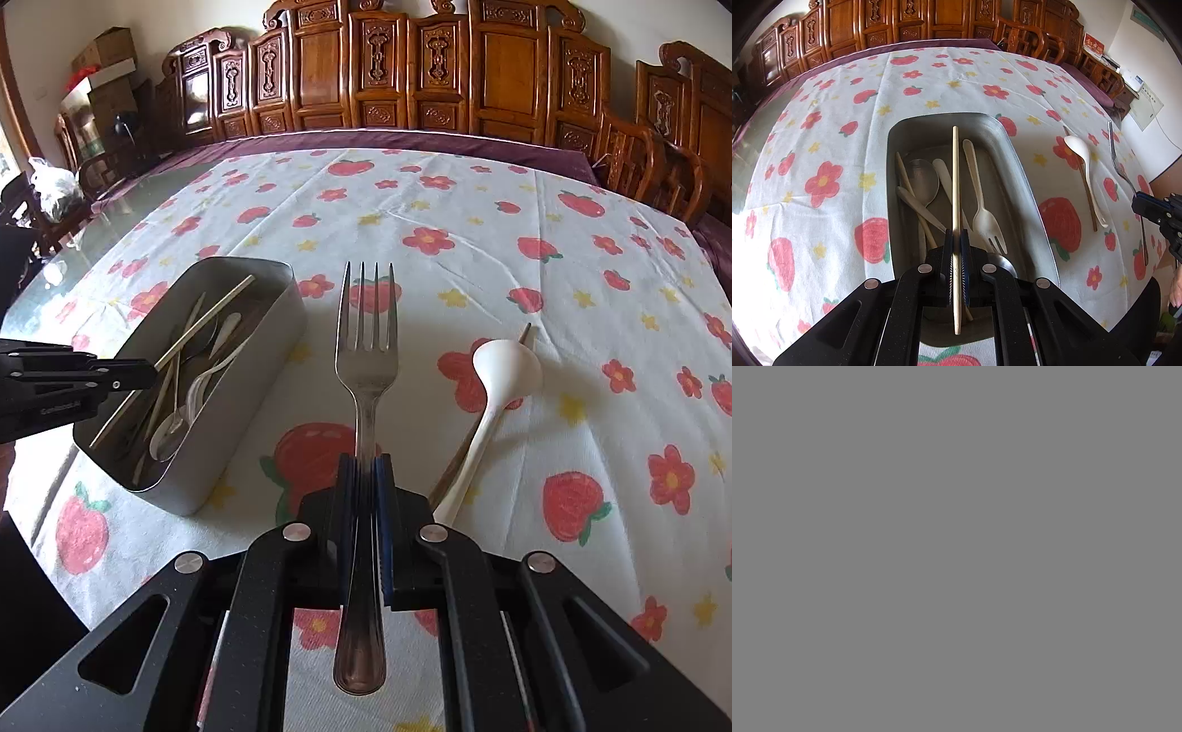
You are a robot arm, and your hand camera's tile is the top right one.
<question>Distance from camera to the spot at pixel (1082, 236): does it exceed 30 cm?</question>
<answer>no</answer>
